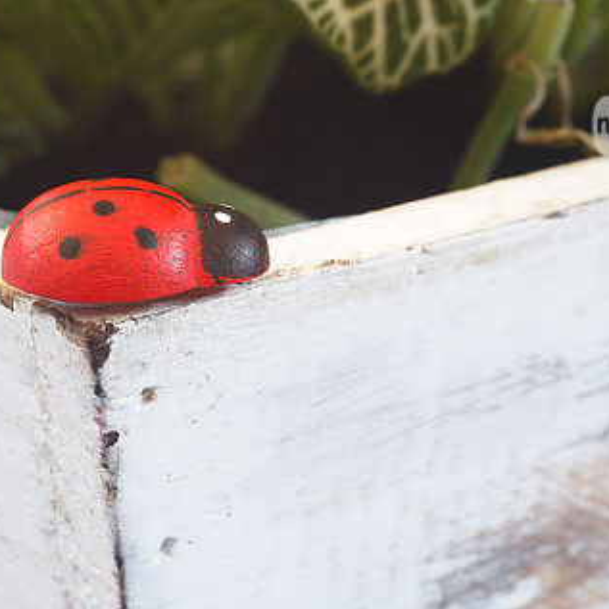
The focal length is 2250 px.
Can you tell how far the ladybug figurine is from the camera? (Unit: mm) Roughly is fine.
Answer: It's roughly 148mm from the lens.
